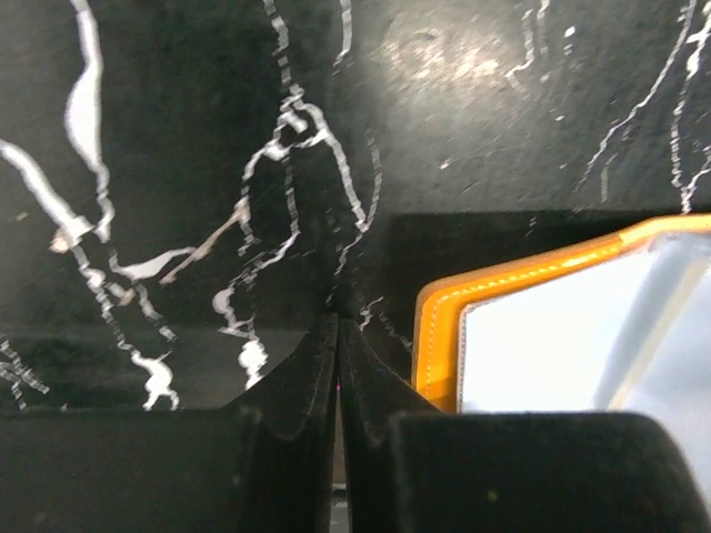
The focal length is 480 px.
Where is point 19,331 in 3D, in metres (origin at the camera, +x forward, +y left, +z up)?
(0.141, 0.102, -0.020)

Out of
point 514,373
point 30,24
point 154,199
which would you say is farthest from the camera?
point 514,373

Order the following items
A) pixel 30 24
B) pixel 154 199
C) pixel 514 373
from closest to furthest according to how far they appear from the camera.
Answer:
pixel 30 24
pixel 154 199
pixel 514 373

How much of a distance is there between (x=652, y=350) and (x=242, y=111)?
13.2 centimetres

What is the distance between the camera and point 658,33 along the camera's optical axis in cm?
10.4

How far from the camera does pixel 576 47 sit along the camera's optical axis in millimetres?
104

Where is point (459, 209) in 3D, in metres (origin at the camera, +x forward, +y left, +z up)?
(0.128, -0.027, 0.015)

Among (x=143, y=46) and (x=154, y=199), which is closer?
(x=143, y=46)

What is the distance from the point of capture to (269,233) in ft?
0.42

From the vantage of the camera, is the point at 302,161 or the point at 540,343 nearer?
the point at 302,161

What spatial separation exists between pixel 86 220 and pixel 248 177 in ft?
0.14

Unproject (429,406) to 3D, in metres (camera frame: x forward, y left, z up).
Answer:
(0.081, -0.012, -0.024)

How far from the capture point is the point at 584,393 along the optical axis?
0.491ft

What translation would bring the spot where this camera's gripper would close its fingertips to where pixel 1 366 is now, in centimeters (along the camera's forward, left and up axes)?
(0.0, 10.8, -1.3)

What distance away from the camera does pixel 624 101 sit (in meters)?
0.11

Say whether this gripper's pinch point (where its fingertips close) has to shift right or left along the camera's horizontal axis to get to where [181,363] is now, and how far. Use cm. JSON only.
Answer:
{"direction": "left", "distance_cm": 5.1}

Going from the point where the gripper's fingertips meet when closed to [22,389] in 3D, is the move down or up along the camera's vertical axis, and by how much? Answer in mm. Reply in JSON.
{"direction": "down", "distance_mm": 22}

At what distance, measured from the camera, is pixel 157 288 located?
0.443ft

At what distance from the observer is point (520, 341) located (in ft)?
0.43

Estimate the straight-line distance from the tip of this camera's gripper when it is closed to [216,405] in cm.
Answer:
5.9

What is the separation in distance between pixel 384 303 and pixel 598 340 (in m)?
0.06

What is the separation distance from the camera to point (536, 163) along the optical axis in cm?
12.1

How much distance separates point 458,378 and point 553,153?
0.06 meters

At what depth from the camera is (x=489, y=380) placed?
0.452 ft

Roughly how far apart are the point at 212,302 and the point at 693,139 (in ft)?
0.44

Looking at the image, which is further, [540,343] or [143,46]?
[540,343]

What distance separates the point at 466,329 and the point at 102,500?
102mm
